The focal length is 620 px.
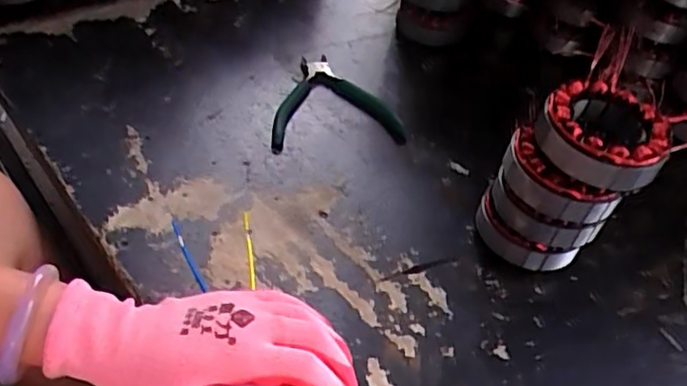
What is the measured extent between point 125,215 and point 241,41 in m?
0.306

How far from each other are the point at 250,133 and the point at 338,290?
0.646 ft

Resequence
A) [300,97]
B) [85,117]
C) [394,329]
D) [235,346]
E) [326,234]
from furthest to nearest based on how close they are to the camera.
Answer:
[300,97] → [85,117] → [326,234] → [394,329] → [235,346]

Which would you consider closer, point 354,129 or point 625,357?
point 625,357

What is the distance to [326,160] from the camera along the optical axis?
0.589 meters

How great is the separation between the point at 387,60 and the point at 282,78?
0.409 feet

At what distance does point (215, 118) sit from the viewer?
0.601 metres

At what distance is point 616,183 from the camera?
0.414m

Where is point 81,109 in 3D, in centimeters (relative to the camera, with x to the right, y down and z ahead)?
(-24.6, -7.8, 58.3)

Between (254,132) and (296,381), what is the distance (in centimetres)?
31.0

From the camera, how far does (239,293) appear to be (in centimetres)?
38.4

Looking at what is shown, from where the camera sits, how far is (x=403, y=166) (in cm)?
59.5

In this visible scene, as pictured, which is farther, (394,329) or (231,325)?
(394,329)

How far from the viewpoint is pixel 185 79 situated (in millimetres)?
647

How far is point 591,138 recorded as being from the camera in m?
0.404

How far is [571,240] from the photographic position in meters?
0.471

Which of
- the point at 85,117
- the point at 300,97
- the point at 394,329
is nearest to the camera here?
the point at 394,329

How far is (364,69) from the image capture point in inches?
28.13

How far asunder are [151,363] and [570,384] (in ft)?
0.959

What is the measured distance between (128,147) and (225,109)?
0.104 m

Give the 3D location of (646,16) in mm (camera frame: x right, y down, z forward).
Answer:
(317, -185, 649)

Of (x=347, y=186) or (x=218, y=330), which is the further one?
(x=347, y=186)

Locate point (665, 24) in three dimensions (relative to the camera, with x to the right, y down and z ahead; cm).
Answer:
(33.2, -17.4, 64.0)
